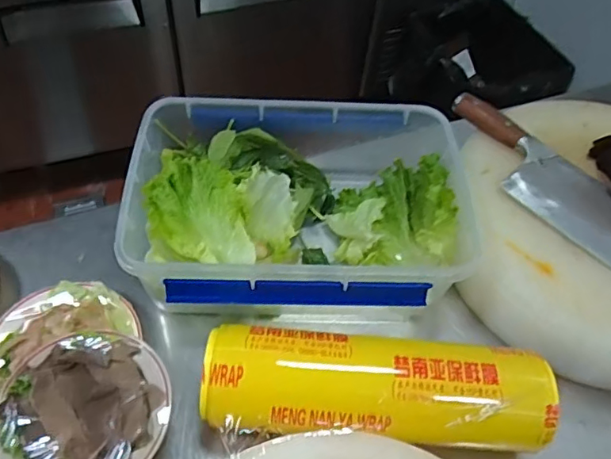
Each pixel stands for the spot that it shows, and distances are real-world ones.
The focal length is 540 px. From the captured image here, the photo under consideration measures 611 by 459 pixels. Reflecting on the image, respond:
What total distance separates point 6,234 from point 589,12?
1.25m

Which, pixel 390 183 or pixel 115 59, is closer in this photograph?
pixel 390 183

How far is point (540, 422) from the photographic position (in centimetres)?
46.8

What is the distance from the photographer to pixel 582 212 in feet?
1.91

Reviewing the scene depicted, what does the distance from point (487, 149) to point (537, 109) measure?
0.479 ft

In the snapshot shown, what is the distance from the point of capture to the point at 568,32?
1294 millimetres

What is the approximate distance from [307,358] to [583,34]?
115.8cm

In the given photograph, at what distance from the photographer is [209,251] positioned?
562 mm

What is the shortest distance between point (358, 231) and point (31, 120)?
1.16m

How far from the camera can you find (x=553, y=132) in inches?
26.73

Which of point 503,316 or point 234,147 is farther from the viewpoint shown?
point 234,147

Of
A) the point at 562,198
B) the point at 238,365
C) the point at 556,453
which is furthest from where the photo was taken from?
the point at 562,198

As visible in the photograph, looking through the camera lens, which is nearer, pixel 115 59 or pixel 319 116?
pixel 319 116

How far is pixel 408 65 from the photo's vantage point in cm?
130.3

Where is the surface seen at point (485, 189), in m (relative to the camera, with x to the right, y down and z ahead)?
(0.196, -0.043, 0.594)

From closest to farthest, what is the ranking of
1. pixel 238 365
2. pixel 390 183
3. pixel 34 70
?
pixel 238 365, pixel 390 183, pixel 34 70

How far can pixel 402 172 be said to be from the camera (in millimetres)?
647

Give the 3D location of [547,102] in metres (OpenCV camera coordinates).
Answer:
(0.319, -0.168, 0.722)

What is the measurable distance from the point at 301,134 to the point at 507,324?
312mm

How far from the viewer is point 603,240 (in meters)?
0.56

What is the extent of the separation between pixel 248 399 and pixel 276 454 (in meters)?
0.05

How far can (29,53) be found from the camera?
4.785ft

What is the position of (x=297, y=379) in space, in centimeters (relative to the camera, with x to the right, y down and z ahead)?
(-0.7, 13.1, 47.6)
